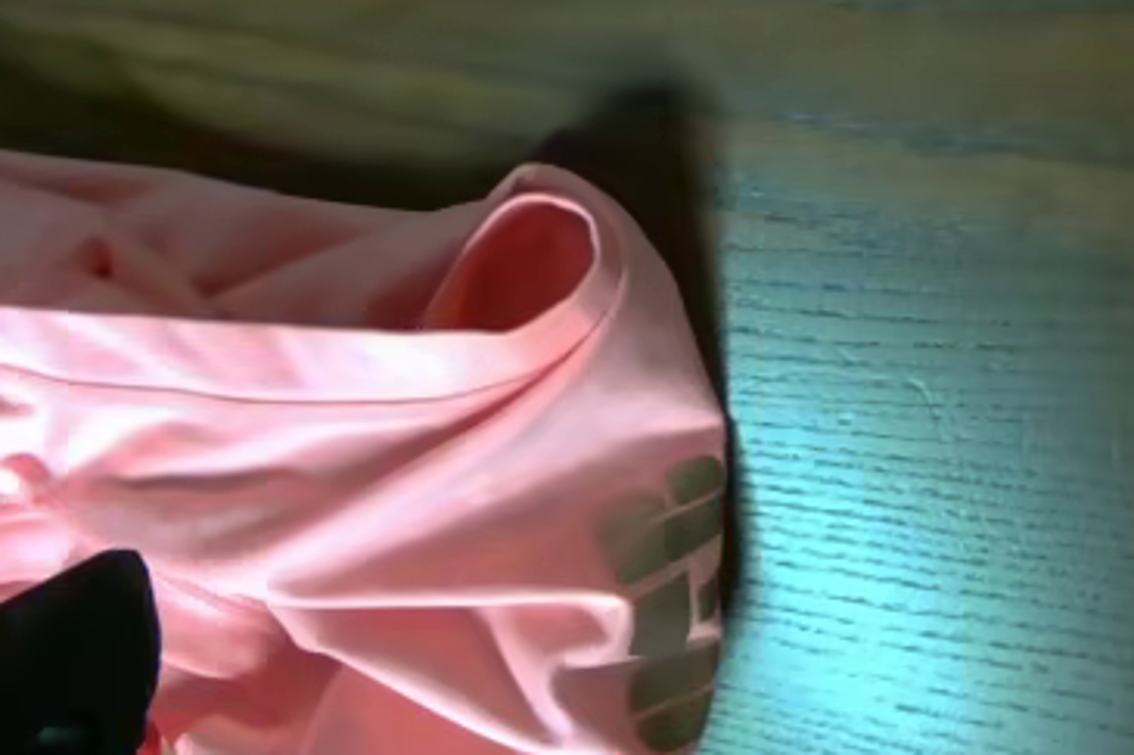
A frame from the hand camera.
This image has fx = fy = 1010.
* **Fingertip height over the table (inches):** 5.0
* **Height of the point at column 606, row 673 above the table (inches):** 1.6
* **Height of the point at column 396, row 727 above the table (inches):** 2.2
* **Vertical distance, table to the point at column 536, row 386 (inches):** 1.7
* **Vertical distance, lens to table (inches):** 8.0
